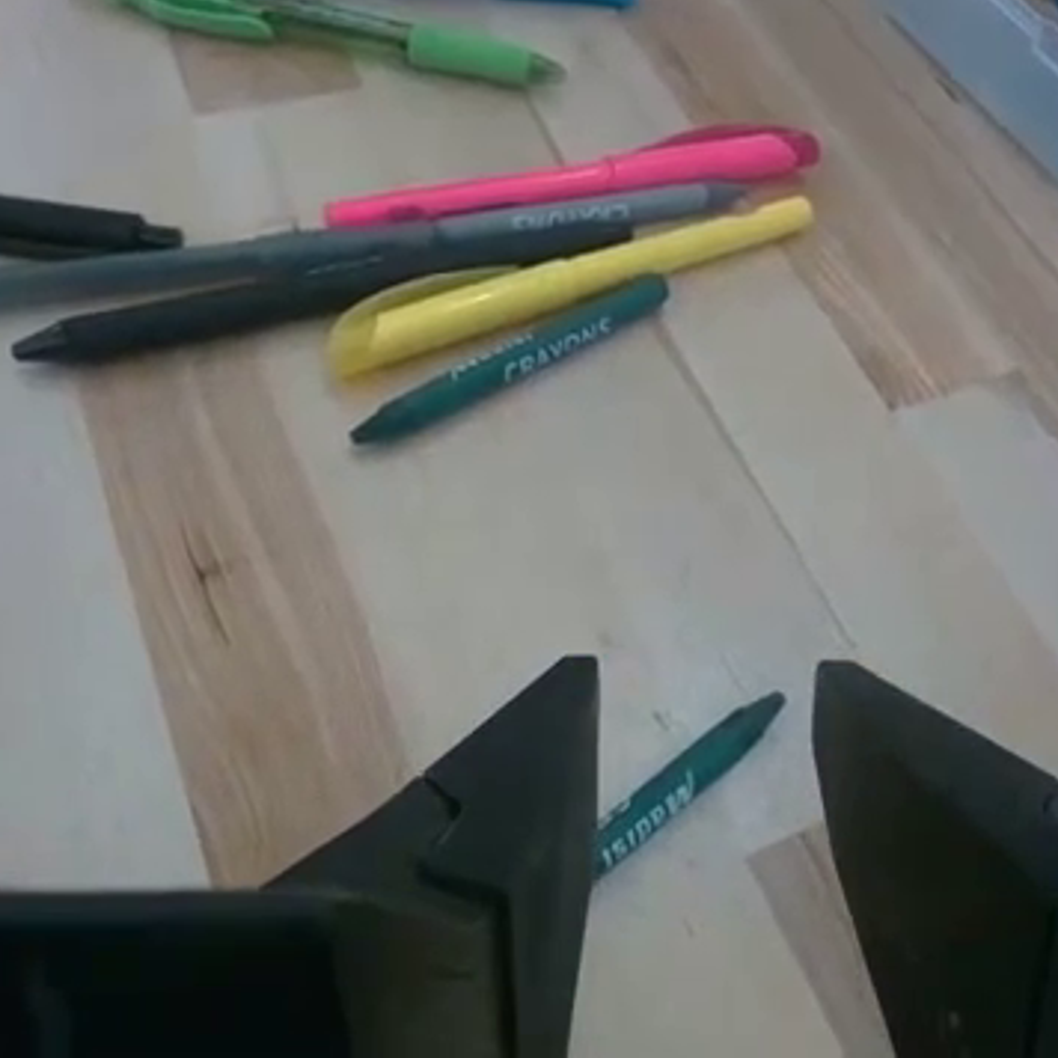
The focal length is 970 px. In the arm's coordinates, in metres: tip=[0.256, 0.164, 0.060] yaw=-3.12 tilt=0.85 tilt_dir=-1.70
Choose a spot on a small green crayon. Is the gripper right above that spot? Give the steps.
Small green crayon: pixel (679, 789)
Going straight down, the gripper lands at: (604, 831)
Offset right in the picture ≈ 0.013 m
Offset up in the picture ≈ 0.007 m
Picture right, in the arm's axes = (cos(yaw), sin(yaw)) = (cos(-3.12), sin(-3.12)) = (-1.000, -0.022)
Picture up, in the arm's axes = (-sin(yaw), cos(yaw)) = (0.022, -1.000)
Move = offset right × picture right + offset up × picture up = 0.013 × (-1.000, -0.022) + 0.007 × (0.022, -1.000) = (-0.013, -0.007) m
Goal = tip + move = (0.256, 0.164) + (-0.013, -0.007) = (0.243, 0.157) m
Length of the move = √((-0.013)² + (-0.007)²) = 0.015 m
Lined up (within 0.02 m)? 0.015 < 0.02, so yes
